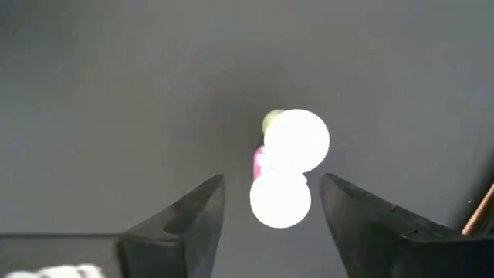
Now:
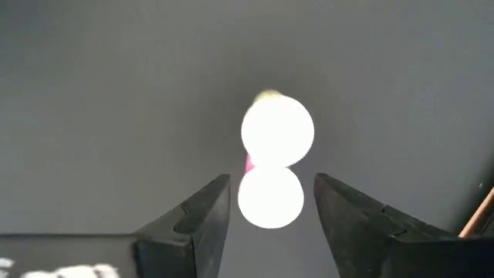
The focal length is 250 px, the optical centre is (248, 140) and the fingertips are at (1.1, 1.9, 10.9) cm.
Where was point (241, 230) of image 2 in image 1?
[248, 230]
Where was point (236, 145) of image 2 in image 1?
[243, 152]
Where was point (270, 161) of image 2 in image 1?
[286, 166]
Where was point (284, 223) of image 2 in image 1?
[291, 223]
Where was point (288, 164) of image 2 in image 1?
[304, 171]
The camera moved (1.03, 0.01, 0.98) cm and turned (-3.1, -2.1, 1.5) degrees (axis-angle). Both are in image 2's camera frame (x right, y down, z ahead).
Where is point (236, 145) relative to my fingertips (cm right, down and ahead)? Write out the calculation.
Match in image 1: (243, 152)
Lens distortion: small
Without the rotation = (243, 152) rotated by (3.1, 2.1, -1.5) degrees = (252, 138)
Disparity in x = 252 - 236 = 16 px
Pixels from centre = 252 - 248 = 4 px
Depth = (focal length × move right - pixels from centre × move ahead) / disparity = (250 × 1.03 - 4 × 0.98) / 16 = (257.5 - 3.92) / 16 = 253.58 / 16 = 15.8 cm
Right of the camera = (x - centre x) × depth / focal length = (236 - 248) × 15.8 / 250 = -0.8 cm
Down from the camera = (y - centre y) × depth / focal length = (145 - 140) × 15.8 / 250 = 0.3 cm
Offset = (right, down, depth) - fingertips = (-0.8, 0.3, 15.8) - (1.1, 1.9, 10.9) = (-1.9, -1.6, 4.9) cm
Between the fingers? no
